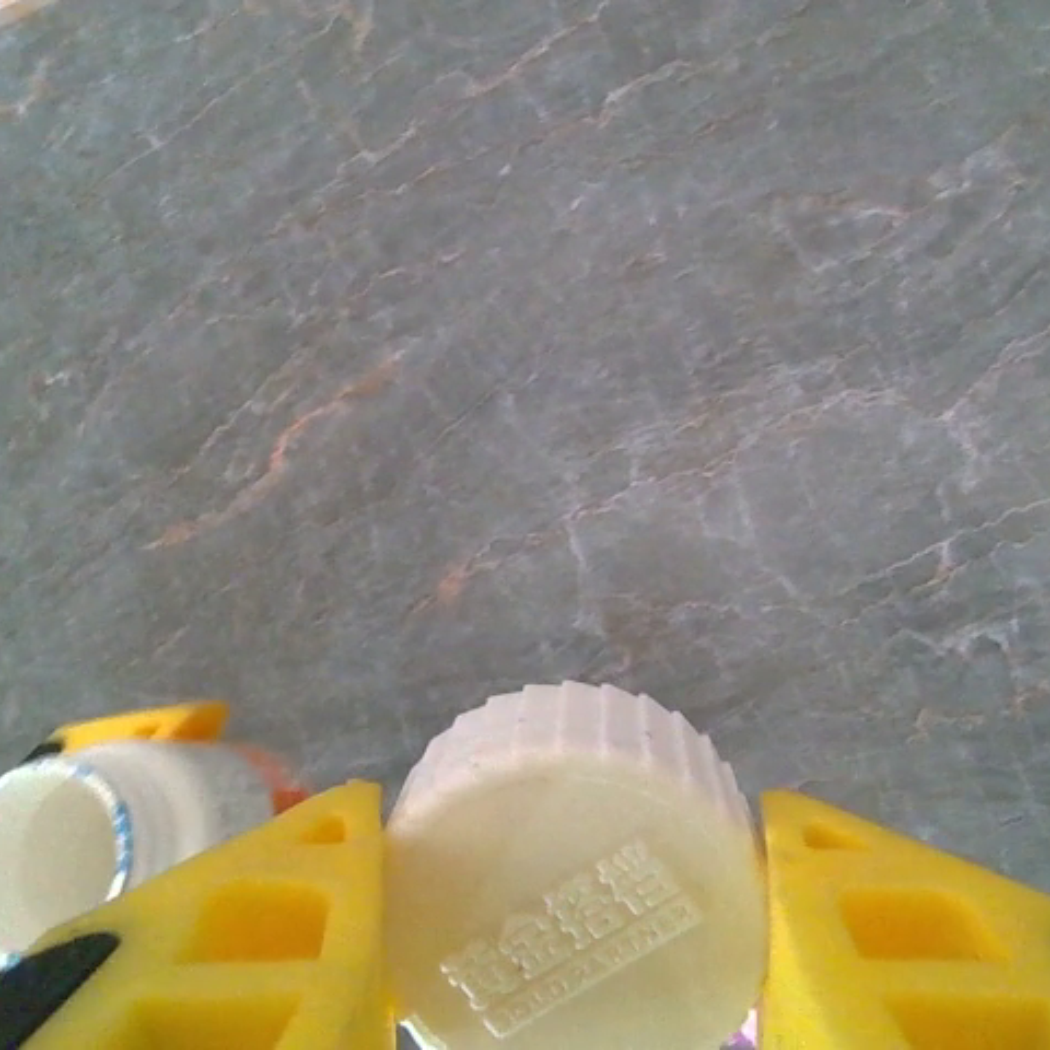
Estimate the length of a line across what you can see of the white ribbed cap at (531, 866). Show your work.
Actual span ≈ 3.3 cm
Endpoints: (390, 866), (757, 866)
Apparent span = 757 - 390 = 367 px
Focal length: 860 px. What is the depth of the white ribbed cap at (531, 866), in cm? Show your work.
Distance = focal length * actual span / apparent span = 860 * 3.3 / 367 = 7.7 cm
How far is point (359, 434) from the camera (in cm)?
38.7
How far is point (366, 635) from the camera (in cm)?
38.3
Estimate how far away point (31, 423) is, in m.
0.482
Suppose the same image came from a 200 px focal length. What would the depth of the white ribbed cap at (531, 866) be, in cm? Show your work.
Distance = focal length * actual span / apparent span = 200 * 3.3 / 367 = 1.8 cm
